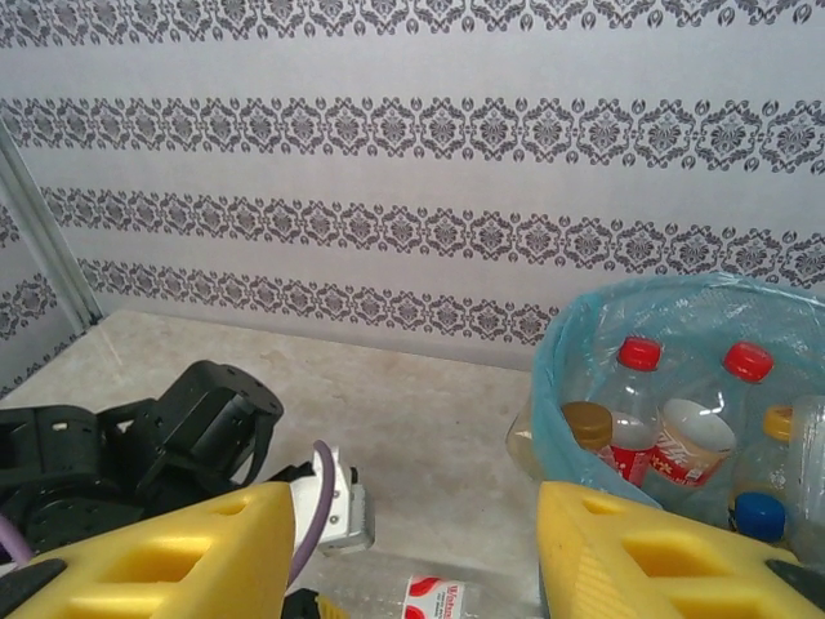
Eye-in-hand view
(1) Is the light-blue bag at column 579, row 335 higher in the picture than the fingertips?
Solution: Yes.
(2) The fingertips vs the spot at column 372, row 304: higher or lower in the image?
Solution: Lower.
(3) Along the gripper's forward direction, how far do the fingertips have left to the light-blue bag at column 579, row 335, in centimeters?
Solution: 26.1 centimeters.
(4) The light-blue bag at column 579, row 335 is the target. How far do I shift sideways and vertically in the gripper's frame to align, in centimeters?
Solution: 12.3 centimeters to the right; 10.4 centimeters down.
